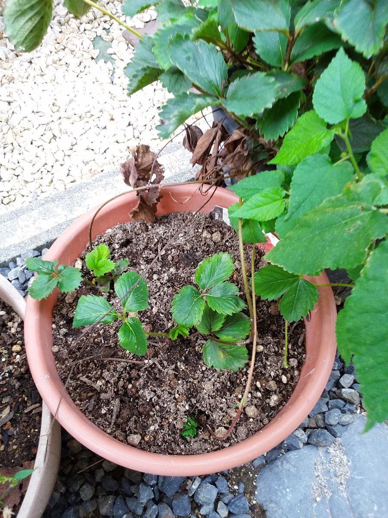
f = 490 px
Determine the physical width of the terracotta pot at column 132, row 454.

approx. 0.296 m

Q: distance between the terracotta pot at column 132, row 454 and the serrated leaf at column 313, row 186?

approx. 0.288 m

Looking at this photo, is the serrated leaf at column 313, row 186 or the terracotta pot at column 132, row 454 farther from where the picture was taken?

the terracotta pot

